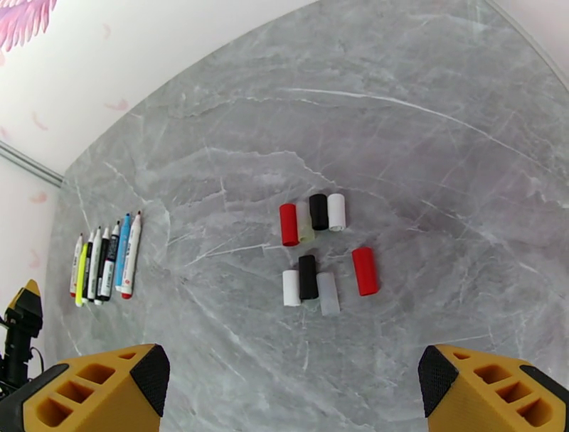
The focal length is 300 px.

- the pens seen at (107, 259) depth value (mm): 403
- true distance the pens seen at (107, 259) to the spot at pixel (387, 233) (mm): 407
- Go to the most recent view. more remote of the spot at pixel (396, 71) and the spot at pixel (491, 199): spot at pixel (396, 71)
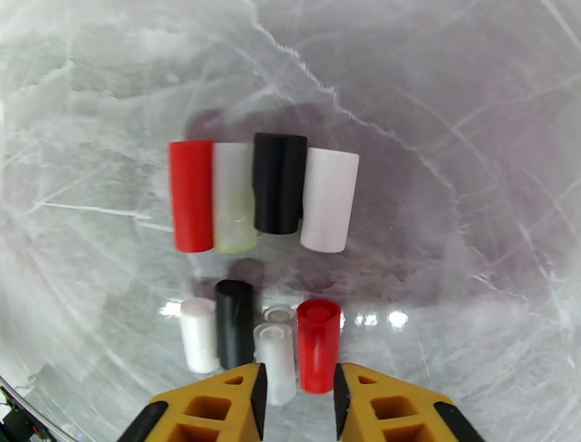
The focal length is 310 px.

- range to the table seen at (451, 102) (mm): 91
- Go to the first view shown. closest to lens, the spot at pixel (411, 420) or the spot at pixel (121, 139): spot at pixel (411, 420)
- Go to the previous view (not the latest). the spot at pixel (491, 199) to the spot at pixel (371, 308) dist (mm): 141
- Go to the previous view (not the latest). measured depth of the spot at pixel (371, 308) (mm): 234
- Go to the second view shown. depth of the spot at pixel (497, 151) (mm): 92
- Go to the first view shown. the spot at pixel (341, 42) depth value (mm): 355
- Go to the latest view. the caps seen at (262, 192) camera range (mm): 95
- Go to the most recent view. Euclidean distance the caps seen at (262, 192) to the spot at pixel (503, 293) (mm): 106
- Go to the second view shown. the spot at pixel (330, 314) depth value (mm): 108
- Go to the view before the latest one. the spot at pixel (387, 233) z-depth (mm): 250
